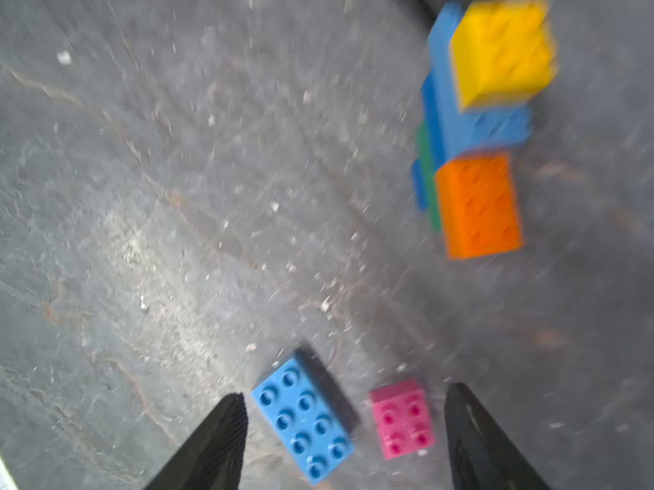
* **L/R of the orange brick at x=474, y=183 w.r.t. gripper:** right
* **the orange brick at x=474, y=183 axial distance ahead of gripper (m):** 0.092
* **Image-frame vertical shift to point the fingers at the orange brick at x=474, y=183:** up
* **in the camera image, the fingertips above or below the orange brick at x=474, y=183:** below
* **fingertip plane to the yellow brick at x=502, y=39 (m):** 0.084
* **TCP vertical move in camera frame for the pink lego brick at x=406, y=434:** down
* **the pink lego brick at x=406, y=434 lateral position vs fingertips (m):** 0.040 to the right
